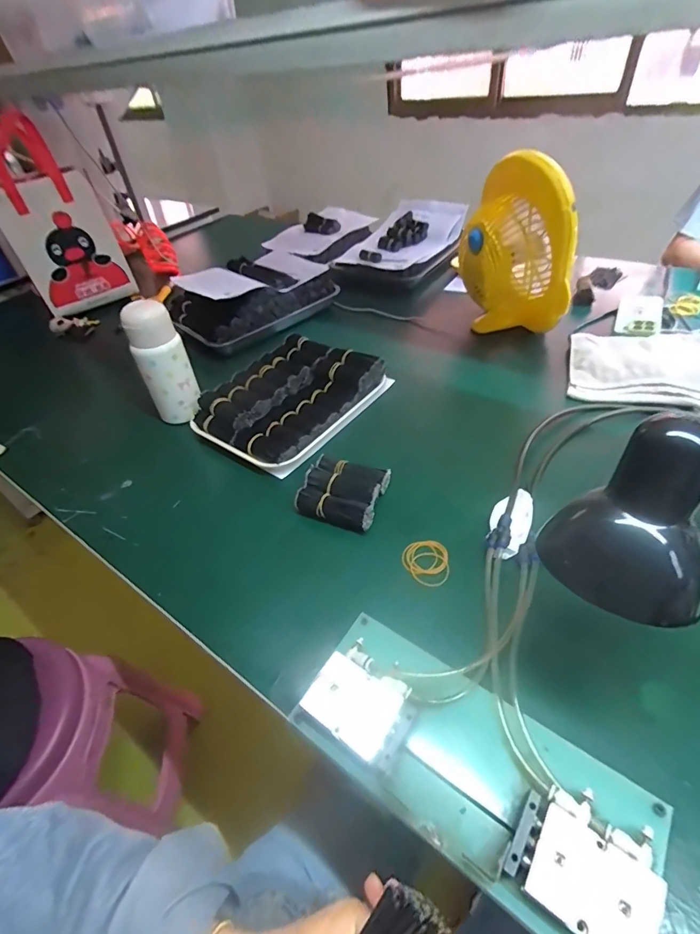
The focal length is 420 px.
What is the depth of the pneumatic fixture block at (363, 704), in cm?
37.1
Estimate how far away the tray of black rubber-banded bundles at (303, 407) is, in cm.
71.2
